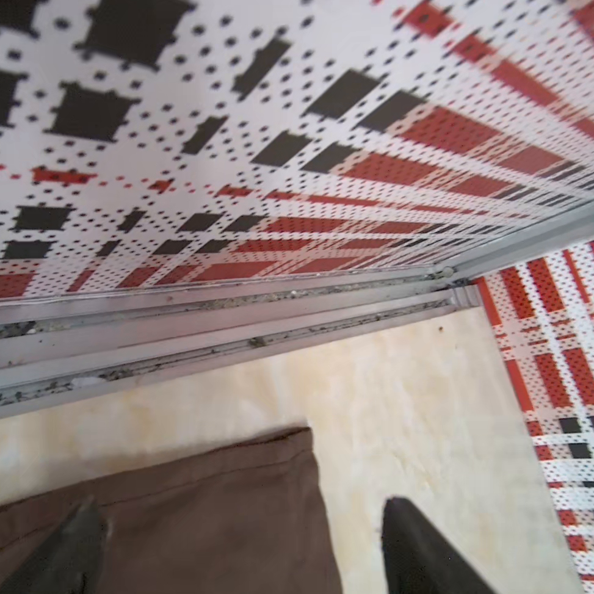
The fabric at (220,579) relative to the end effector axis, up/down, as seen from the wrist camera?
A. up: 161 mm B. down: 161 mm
B. down: 161 mm
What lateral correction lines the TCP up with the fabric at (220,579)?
left: 12 mm
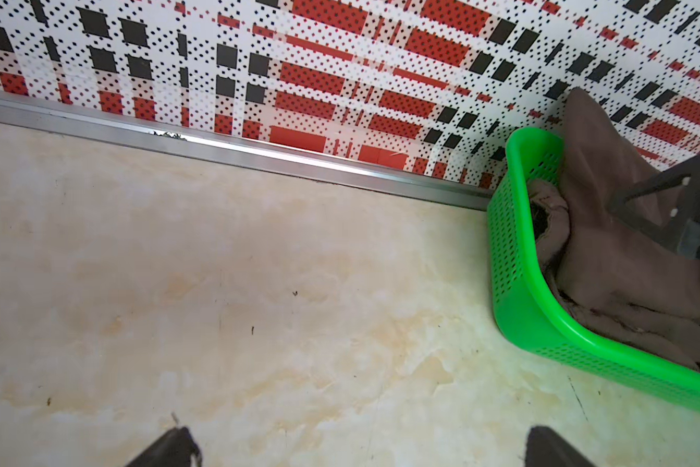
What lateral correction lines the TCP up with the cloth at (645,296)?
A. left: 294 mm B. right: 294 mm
B. right: 294 mm
